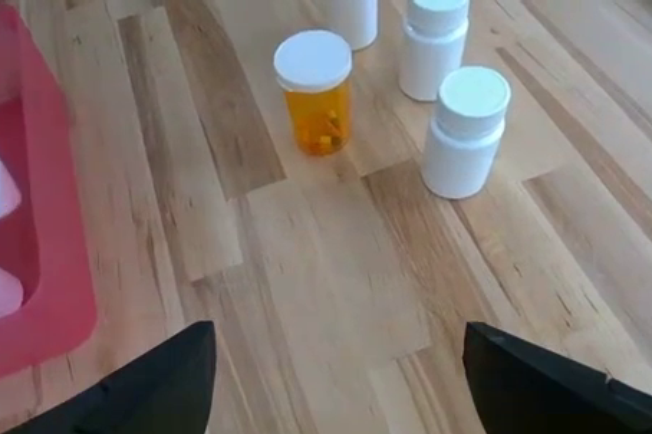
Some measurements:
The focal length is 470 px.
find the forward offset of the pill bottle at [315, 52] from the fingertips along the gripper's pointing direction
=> ~197 mm
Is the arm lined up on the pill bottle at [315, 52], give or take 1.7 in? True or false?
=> false
